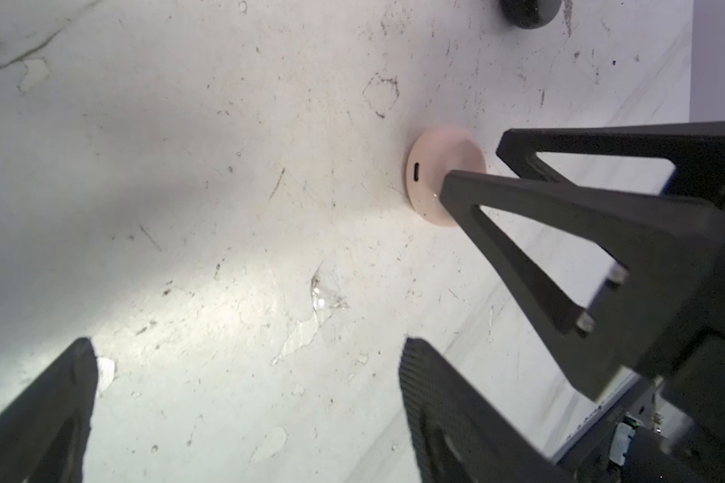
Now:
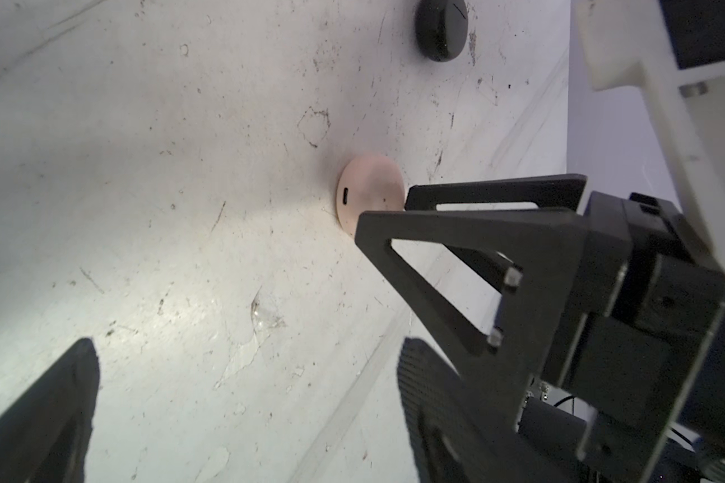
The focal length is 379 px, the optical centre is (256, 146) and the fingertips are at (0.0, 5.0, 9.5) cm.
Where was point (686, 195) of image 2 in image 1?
out of view
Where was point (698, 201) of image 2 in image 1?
out of view
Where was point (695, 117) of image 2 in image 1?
out of view
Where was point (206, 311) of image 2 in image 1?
[263, 282]
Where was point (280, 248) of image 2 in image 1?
[343, 224]
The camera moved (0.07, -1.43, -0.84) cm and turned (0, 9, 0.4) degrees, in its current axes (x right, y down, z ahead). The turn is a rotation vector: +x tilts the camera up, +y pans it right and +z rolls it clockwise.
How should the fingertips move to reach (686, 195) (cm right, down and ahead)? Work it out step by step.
Match in image 1: out of view, so can't triangulate
Depth by eye ≈ 11.9 cm
Right of the camera ≈ 13.6 cm
Down from the camera ≈ 1.4 cm
Offset = (right, down, depth) − fingertips = (13.6, 1.4, 11.9) − (0.0, 5.0, 9.5) = (13.6, -3.6, 2.4) cm
Is that point where the fingertips would close? no
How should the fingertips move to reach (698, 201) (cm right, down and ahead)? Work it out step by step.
Match in image 1: out of view, so can't triangulate
Depth by eye ≈ 11.4 cm
Right of the camera = (x − centre x) × depth ÷ focal length = (698 − 256) × 11.4 ÷ 379 = 13.3 cm
Down from the camera = (y − centre y) × depth ÷ focal length = (201 − 146) × 11.4 ÷ 379 = 1.7 cm
Offset = (right, down, depth) − fingertips = (13.3, 1.7, 11.4) − (0.0, 5.0, 9.5) = (13.3, -3.3, 1.9) cm
Is that point where the fingertips would close? no
